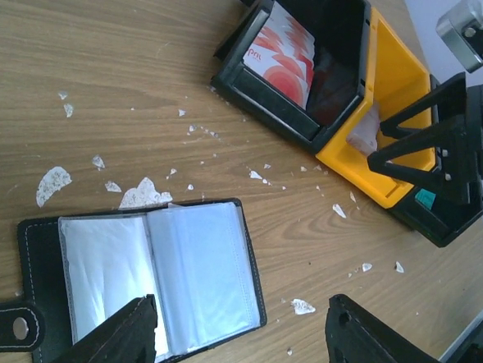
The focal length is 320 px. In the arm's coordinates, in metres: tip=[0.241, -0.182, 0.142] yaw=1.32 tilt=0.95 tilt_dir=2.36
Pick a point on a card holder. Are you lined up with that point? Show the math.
Card holder: at (45, 297)
Going straight down, the gripper lands at: (116, 315)
Gap right in the image ≈ -0.040 m
Gap up in the image ≈ 0.010 m
Image right, in the arm's axes = (cos(yaw), sin(yaw)) = (cos(1.32), sin(1.32)) = (0.248, 0.969)
Image up, in the arm's axes = (-sin(yaw), cos(yaw)) = (-0.969, 0.248)
Move = gap right · image right + gap up · image up = -0.040 · (0.248, 0.969) + 0.010 · (-0.969, 0.248) = (-0.020, -0.036) m
New position = tip + move = (0.241, -0.182) + (-0.020, -0.036) = (0.221, -0.218) m
Length of the move = √((-0.020)² + (-0.036)²) = 0.041 m
Lined up (within 0.02 m)? 0.041 ≥ 0.02, so no
